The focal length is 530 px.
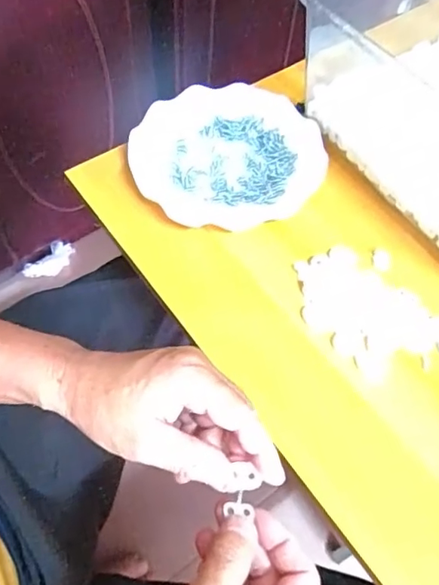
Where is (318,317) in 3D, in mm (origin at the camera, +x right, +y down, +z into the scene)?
(79, 18, 443)

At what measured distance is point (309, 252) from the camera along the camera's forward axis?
0.47m

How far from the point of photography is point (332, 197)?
1.596 feet

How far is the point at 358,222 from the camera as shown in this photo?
0.48m

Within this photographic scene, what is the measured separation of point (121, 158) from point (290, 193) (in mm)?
170

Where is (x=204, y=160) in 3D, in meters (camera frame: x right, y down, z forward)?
(-0.016, -0.132, 0.521)

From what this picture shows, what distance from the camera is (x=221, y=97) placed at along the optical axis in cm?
55.0

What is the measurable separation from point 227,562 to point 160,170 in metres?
0.33

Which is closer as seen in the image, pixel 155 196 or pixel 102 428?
pixel 102 428

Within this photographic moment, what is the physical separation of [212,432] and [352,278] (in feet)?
0.61

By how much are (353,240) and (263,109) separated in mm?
176

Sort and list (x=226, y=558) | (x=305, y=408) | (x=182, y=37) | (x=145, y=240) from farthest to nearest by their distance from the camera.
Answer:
(x=182, y=37) → (x=145, y=240) → (x=305, y=408) → (x=226, y=558)

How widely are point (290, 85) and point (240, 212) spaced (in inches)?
8.40

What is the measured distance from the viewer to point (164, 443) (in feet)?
1.06

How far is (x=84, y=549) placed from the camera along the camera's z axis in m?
0.45

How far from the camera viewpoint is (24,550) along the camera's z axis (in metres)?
0.43

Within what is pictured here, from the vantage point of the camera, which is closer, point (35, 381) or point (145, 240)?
point (35, 381)

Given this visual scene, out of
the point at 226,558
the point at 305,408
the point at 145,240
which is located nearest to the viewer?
the point at 226,558

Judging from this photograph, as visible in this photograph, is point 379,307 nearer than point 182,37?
Yes

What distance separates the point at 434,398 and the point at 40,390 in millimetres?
280

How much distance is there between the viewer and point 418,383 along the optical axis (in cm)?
41.6

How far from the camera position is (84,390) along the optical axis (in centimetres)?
32.5

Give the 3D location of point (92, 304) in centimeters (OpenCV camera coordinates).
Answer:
(-12.9, 1.1, 53.2)
